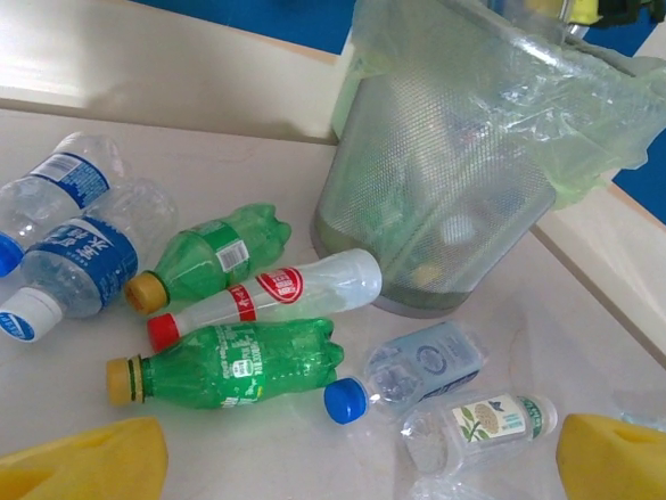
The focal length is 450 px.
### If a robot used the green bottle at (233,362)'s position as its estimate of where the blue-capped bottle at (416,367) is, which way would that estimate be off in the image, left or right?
Left.

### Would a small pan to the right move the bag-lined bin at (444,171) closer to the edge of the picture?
No.

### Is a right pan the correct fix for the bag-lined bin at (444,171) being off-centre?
Yes.

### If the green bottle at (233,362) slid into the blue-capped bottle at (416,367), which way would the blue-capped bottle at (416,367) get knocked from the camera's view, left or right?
Right.

